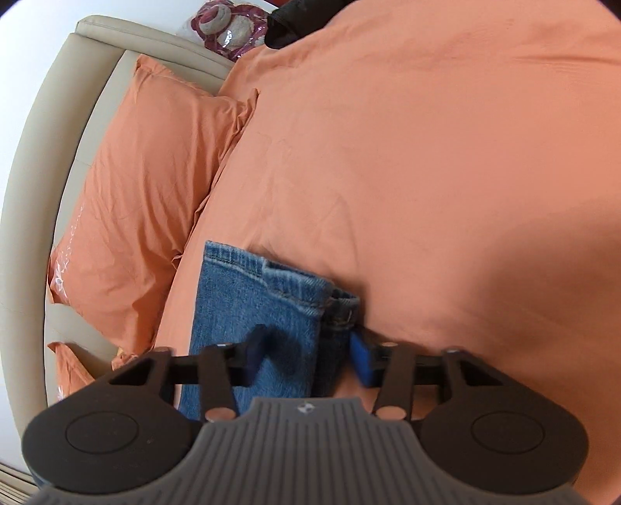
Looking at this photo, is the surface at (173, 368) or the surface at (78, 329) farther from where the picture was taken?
It's the surface at (78, 329).
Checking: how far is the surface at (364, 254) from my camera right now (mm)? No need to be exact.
Its depth is about 147 mm.
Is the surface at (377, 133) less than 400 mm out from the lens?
yes
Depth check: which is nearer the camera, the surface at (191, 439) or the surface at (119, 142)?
The surface at (191, 439) is the nearer one.
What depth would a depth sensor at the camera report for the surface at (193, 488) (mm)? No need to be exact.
I'd estimate 35 mm.
